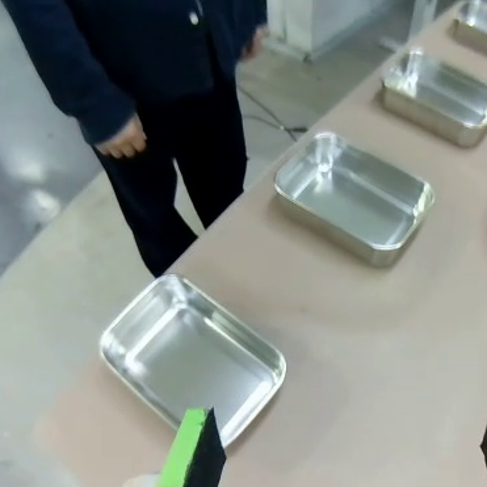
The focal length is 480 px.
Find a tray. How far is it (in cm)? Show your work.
Location: (181, 351)
Edges: (126, 308), (256, 413)
Span in the image = √((256 − 126)² + (413 − 308)²) = 167 px
True span ≈ 18.0 cm
Distance from the camera = focal length × true span ÷ span in the image = 480 × 18.0 ÷ 167 = 51.7 cm
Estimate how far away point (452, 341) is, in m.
0.546
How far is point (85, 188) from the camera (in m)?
1.825
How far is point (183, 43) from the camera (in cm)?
69.0
